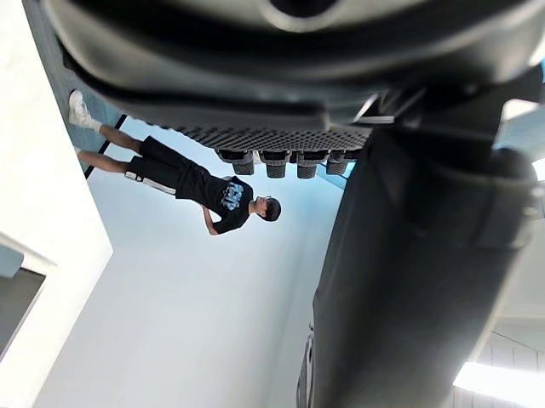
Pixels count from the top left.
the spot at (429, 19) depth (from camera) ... 4 centimeters.
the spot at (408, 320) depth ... 5 centimeters.
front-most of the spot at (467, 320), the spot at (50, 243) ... The spot at (467, 320).
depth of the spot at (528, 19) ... 4 centimeters.
